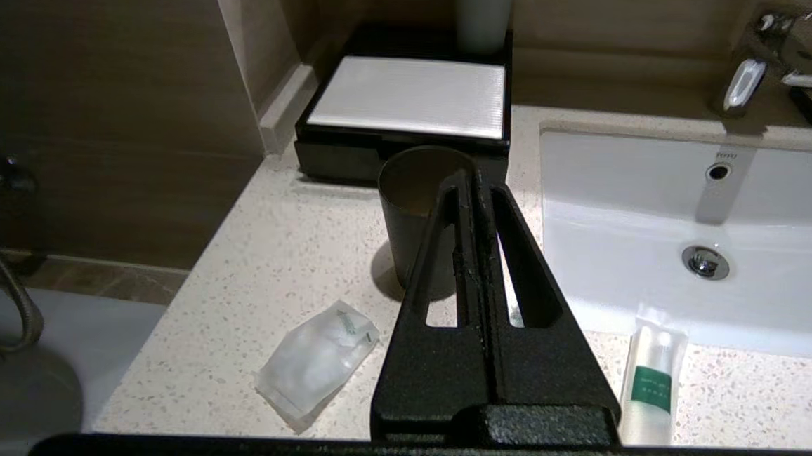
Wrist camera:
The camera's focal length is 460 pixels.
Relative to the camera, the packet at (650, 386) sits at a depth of 31.5 centimeters.
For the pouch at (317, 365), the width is 5.7 centimeters.
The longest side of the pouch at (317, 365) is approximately 8.9 centimeters.
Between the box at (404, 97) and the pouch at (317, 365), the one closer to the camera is the pouch.
